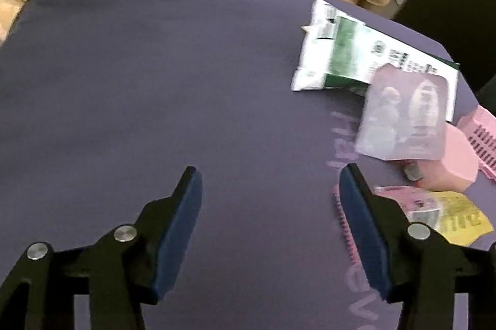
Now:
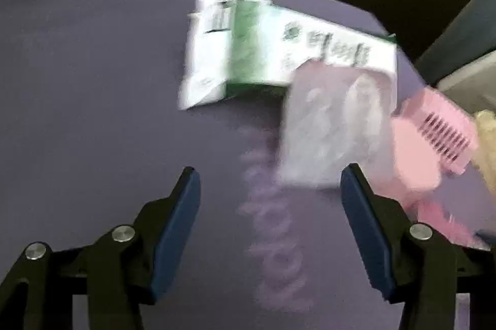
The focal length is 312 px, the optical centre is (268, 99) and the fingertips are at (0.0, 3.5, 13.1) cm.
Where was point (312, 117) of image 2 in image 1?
[385, 108]
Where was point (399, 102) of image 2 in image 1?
[456, 115]
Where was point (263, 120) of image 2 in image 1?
[350, 109]
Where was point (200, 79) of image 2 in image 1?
[308, 71]
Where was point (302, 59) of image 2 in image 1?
[382, 64]
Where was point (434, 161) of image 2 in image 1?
[476, 159]
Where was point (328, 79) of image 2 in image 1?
[400, 80]
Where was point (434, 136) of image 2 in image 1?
[481, 147]
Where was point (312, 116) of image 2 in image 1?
[385, 107]
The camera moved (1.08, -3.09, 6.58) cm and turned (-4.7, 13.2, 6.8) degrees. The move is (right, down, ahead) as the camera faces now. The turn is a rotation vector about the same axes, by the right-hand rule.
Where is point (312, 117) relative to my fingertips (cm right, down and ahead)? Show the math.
Same point in image 1: (385, 108)
Lens distortion: small
Corrected for the turn = (385, 108) rotated by (4.7, -13.2, -6.8) degrees = (307, 73)
Disparity in y = 73 − 117 = -44 px
Pixels from centre = 73 − 99 = -26 px
Depth = (focal length × move down − pixels from centre × move ahead) / disparity = (312 × (-3.09) − (-26) × 6.58) / (-44) = (-964.08 − (-171.08)) / (-44) = -793 / (-44) = 18.0 cm
Right of the camera = (x − centre x) × depth / focal length = (312 − 268) × 18.0 / 312 = 2.5 cm
Down from the camera = (y − centre y) × depth / focal length = (117 − 99) × 18.0 / 312 = 1.0 cm
Offset = (right, down, depth) − fingertips = (2.5, 1.0, 18.0) − (0.0, 3.5, 13.1) = (2.5, -2.5, 4.9) cm
Between the fingers? no
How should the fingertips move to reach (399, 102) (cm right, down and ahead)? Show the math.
Same point in image 1: (456, 115)
Lens distortion: too large to triangulate
Depth ≈ 29.7 cm
Right of the camera ≈ 13.3 cm
Down from the camera ≈ 0.3 cm
Offset = (right, down, depth) − fingertips = (13.3, 0.3, 29.7) − (0.0, 3.5, 13.1) = (13.3, -3.2, 16.6) cm
Between the fingers? no
